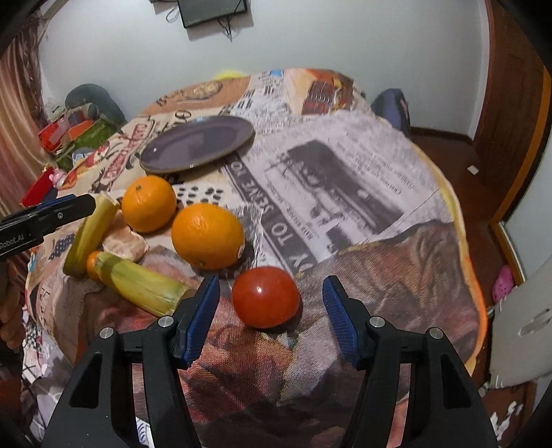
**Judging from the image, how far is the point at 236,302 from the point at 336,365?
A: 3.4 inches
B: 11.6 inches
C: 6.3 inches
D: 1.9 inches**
A

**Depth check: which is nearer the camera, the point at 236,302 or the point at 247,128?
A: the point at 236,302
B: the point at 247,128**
A

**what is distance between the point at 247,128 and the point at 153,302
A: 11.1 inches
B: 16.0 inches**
A

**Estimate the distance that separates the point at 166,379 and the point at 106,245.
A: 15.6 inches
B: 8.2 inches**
B

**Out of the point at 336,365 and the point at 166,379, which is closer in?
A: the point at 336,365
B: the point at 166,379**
B

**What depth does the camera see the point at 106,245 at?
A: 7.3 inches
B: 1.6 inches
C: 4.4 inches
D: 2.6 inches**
A

